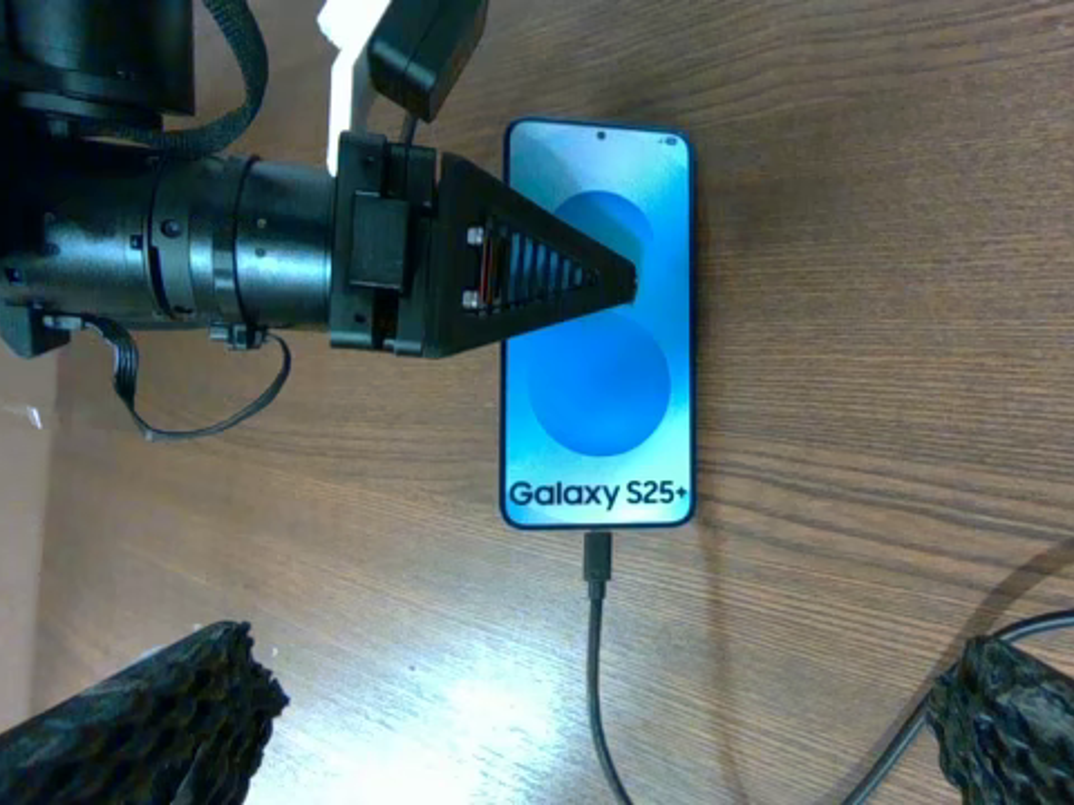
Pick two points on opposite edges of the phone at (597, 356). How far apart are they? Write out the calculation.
Actual size ≈ 16.0 cm
Edges: (597, 124), (597, 526)
Apparent size = 526 - 124 = 402 px
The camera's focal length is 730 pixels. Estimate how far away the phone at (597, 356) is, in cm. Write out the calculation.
Distance from the camera = focal length × actual size / apparent size = 730 × 16.0 / 402 = 29.1 cm
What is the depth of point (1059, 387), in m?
0.217
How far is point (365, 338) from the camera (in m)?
0.211
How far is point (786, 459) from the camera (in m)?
0.268
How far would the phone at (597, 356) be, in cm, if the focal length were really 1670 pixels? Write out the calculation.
Distance from the camera = focal length × actual size / apparent size = 1670 × 16.0 / 402 = 66.5 cm
